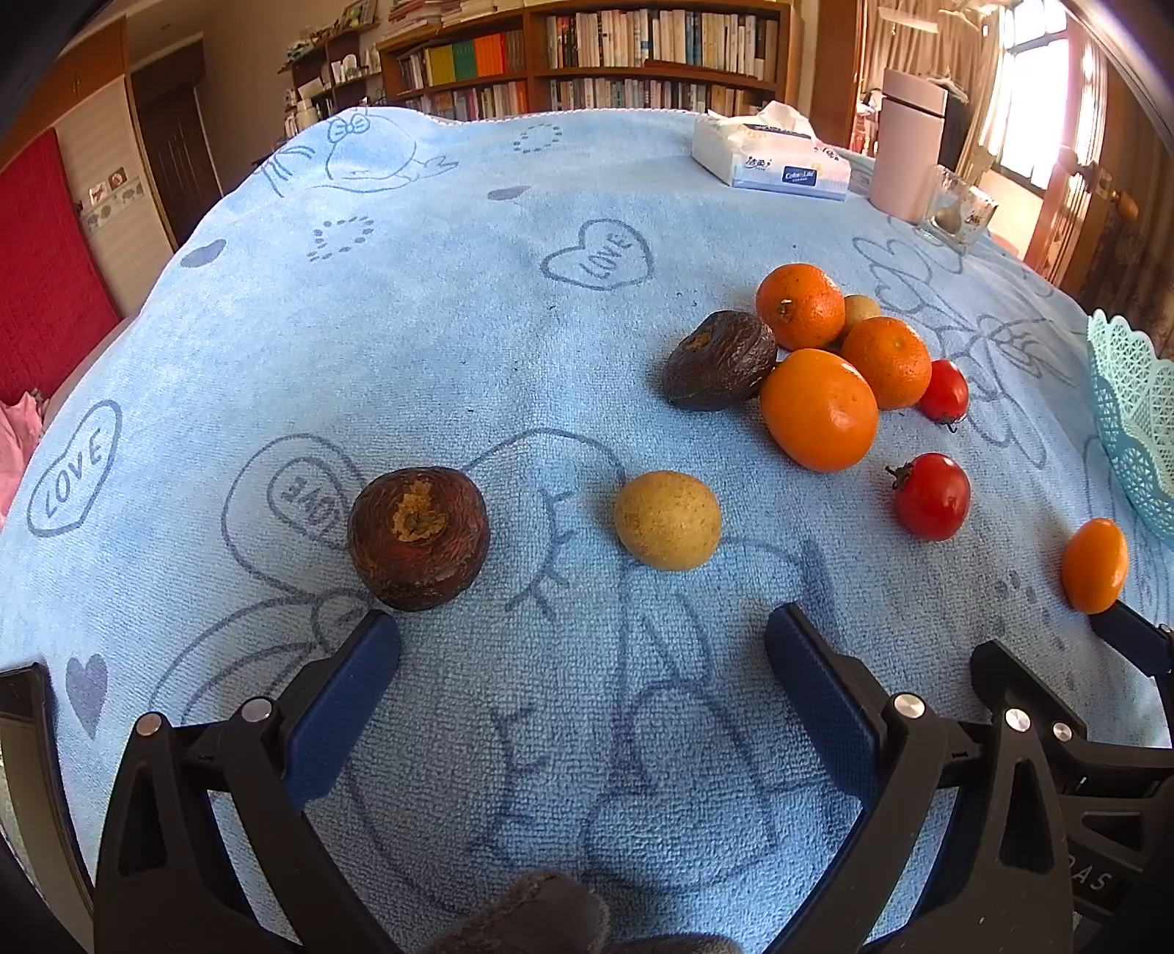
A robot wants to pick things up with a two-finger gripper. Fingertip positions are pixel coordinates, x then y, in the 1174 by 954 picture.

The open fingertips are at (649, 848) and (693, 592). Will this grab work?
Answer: No

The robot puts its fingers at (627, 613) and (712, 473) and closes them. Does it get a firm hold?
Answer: Yes

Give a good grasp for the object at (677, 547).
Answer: [[652, 646], [671, 445]]

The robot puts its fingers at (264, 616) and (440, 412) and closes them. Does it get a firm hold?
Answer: No

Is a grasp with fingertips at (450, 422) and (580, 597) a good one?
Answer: No

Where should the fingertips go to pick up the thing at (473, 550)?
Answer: [[324, 611], [520, 490]]

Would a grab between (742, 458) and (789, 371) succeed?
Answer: Yes

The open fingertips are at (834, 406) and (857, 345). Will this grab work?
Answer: No

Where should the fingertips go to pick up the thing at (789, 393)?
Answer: [[637, 379], [877, 434]]

